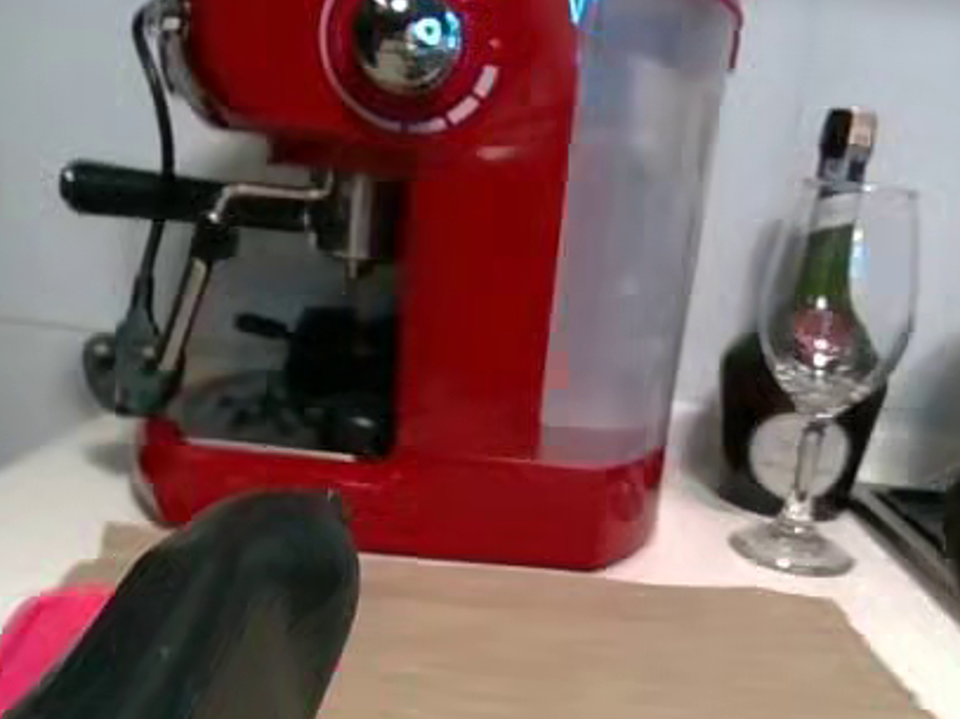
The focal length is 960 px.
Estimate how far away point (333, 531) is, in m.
0.091
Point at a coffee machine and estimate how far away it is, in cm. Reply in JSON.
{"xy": [423, 319], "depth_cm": 43.5}
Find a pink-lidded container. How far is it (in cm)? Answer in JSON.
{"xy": [57, 618], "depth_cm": 21.1}
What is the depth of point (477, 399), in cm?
44.3
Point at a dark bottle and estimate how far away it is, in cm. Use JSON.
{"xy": [760, 420], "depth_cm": 56.6}
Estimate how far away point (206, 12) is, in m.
0.394
